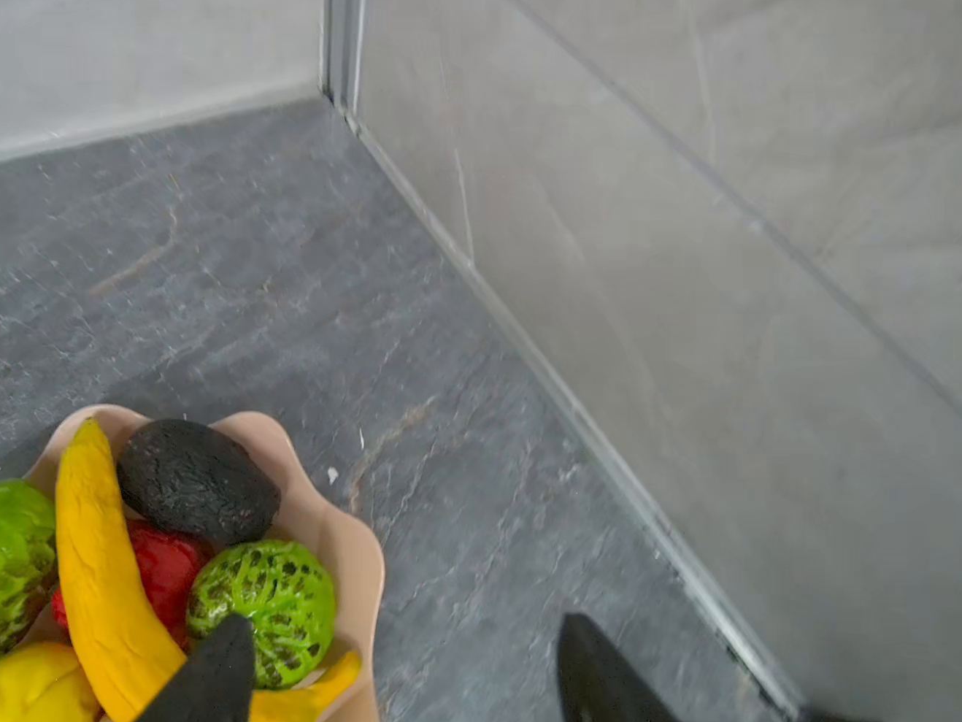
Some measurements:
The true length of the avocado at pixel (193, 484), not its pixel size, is 8.3cm.
